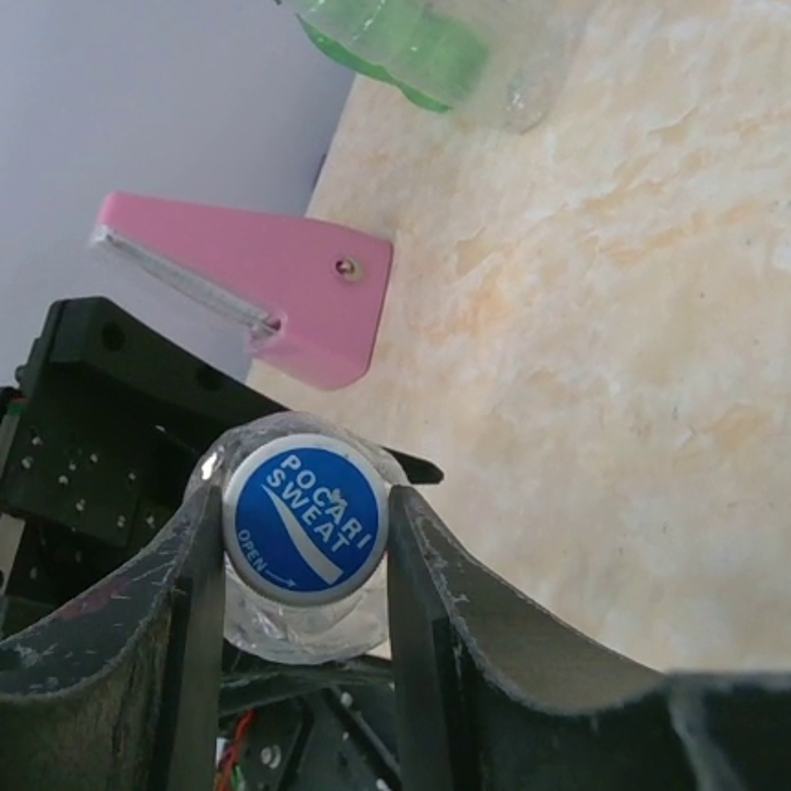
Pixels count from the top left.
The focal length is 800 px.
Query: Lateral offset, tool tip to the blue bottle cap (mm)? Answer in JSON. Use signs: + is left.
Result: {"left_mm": 1}
